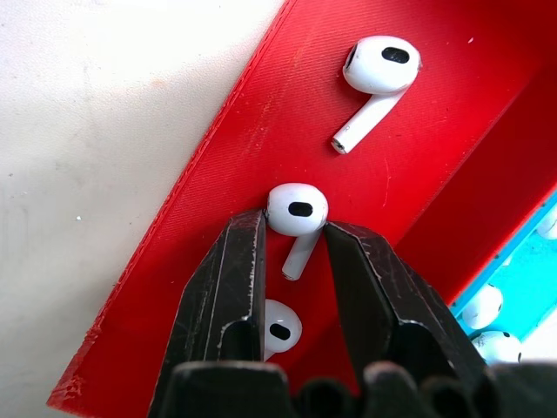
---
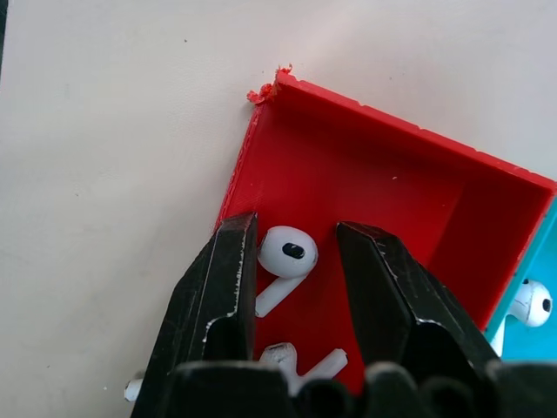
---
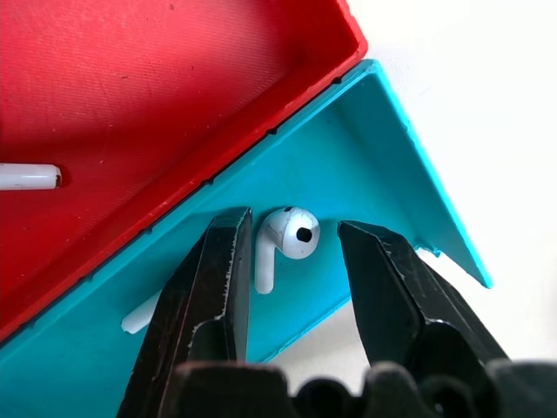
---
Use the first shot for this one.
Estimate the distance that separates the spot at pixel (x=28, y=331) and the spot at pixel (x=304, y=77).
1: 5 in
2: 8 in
1

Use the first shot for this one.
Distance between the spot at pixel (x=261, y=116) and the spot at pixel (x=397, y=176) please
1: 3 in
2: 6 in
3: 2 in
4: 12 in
3

